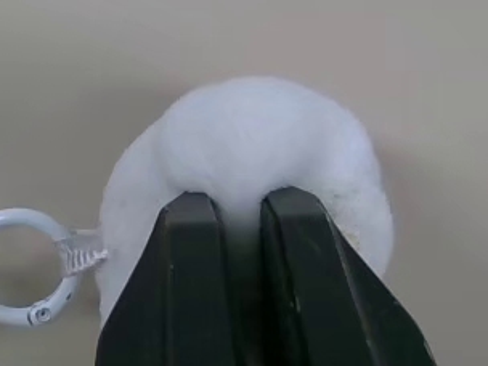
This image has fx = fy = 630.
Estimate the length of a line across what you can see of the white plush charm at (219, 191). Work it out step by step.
Actual span ≈ 4.8 cm
Endpoints: (100, 209), (379, 167)
Apparent span = √((379 − 100)² + (209 − 167)²) = 282 px
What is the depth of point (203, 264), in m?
0.072
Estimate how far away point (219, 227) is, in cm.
7.8
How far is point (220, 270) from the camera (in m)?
0.071
